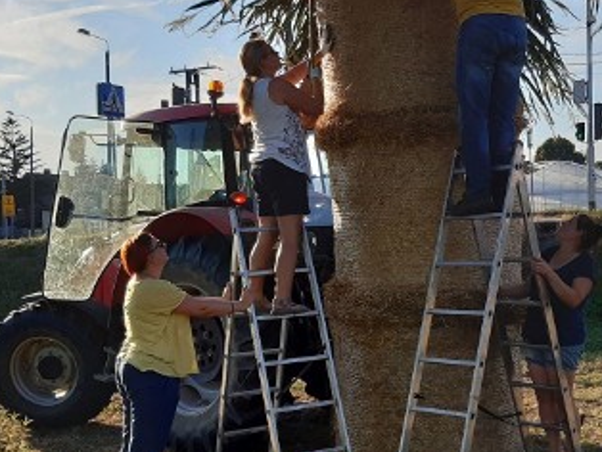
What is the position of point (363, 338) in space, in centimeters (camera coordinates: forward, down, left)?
(628, 70, -39)

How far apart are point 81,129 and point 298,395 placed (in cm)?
326

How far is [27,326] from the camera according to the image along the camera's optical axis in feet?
29.4

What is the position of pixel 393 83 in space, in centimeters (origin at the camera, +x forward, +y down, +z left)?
(625, -88, -58)

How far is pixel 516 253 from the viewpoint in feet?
21.1

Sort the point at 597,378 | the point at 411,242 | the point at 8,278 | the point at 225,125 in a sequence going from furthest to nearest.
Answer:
1. the point at 8,278
2. the point at 597,378
3. the point at 225,125
4. the point at 411,242

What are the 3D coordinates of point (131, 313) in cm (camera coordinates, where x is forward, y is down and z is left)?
(568, 48, 92)

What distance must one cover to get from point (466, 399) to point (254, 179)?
1.88m

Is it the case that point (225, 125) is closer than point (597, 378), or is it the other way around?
point (225, 125)

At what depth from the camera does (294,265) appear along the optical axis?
20.3 ft

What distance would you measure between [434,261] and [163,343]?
1.63m

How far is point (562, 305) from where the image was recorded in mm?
6271

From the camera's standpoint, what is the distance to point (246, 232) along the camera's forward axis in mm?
6823

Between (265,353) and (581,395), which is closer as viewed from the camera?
(265,353)

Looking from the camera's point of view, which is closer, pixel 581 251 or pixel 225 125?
pixel 581 251

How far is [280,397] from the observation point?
7101mm

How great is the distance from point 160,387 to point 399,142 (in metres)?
2.03

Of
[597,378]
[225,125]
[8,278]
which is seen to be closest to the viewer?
[225,125]

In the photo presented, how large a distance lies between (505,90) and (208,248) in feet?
8.72

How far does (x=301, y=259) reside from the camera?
260 inches

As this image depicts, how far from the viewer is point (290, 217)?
6.21 m

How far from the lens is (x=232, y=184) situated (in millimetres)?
8035

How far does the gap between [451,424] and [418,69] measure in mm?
2182
